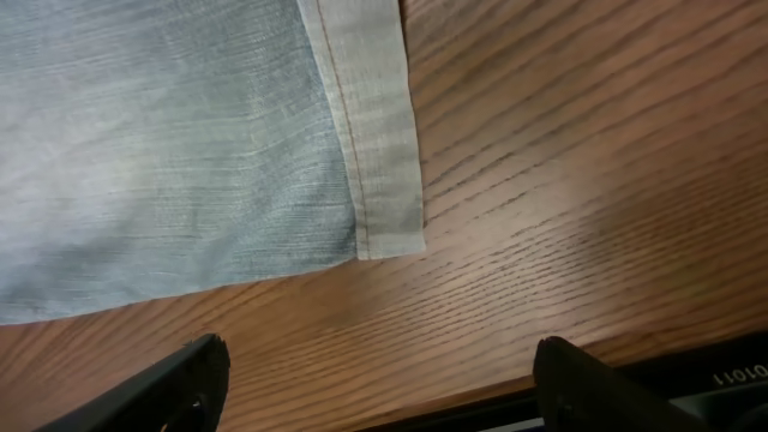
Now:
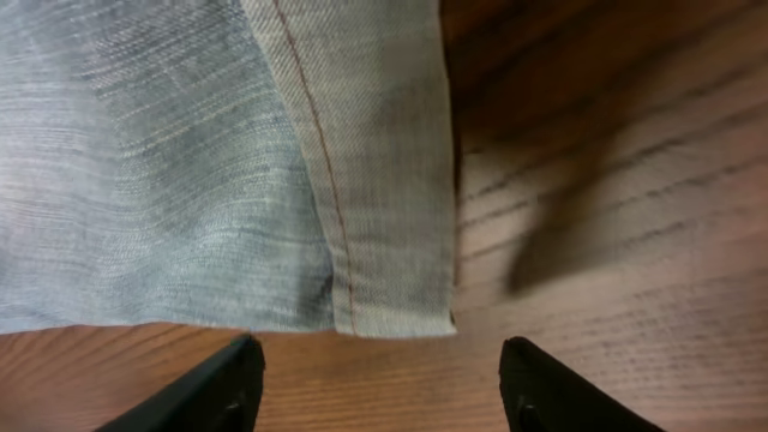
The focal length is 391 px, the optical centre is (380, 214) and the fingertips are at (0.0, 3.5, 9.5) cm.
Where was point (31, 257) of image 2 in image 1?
[148, 236]
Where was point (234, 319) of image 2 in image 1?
[285, 269]
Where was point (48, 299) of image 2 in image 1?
[144, 273]
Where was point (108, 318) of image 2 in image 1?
[186, 285]
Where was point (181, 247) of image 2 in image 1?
[255, 220]
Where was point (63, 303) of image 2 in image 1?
[155, 275]
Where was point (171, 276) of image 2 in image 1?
[240, 245]
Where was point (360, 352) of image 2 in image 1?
[361, 298]
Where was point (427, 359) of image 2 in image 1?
[405, 296]
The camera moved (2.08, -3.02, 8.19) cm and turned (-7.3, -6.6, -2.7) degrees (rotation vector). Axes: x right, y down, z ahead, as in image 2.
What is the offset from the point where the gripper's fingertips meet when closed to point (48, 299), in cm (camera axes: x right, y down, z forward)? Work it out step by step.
Match in image 1: (144, 273)
Lens distortion: small
Corrected for the turn = (144, 273) rotated by (7.3, 6.6, 2.7) degrees = (202, 211)
Shift in x = 202 − 48 = 154 px
Pixels from centre = 202 − 380 = -178 px
Depth = (focal length × move right − pixels from centre × move ahead) ÷ shift = (391 × 2.08 − (-178) × 8.19) ÷ 154 = (813.28 − (-1457.82)) ÷ 154 = 2271.1 ÷ 154 = 14.7 cm
Right of the camera ≈ -12.7 cm
Down from the camera ≈ 3.2 cm
Offset = (right, down, depth) − fingertips = (-12.7, 3.2, 14.7) − (0.0, 3.5, 9.5) = (-12.7, -0.3, 5.2) cm
Would closing now pinch that exact spot? no
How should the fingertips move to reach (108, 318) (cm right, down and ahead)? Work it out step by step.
Match in image 1: (186, 285)
Lens distortion: small
Corrected for the turn = (186, 285) rotated by (7.3, 6.6, 2.7) degrees = (240, 225)
Shift in x = 240 − 108 = 132 px
Pixels from centre = 240 − 380 = -140 px
Depth = (focal length × move right − pixels from centre × move ahead) ÷ shift = (391 × 2.08 − (-140) × 8.19) ÷ 132 = (813.28 − (-1146.6)) ÷ 132 = 1959.88 ÷ 132 = 14.8 cm
Right of the camera = (x − centre x) × depth ÷ focal length = (108 − 380) × 14.8 ÷ 391 = -10.3 cm
Down from the camera = (y − centre y) × depth ÷ focal length = (318 − 214) × 14.8 ÷ 391 = 3.9 cm
Offset = (right, down, depth) − fingertips = (-10.3, 3.9, 14.8) − (0.0, 3.5, 9.5) = (-10.3, 0.4, 5.3) cm
Would closing now pinch that exact spot? no
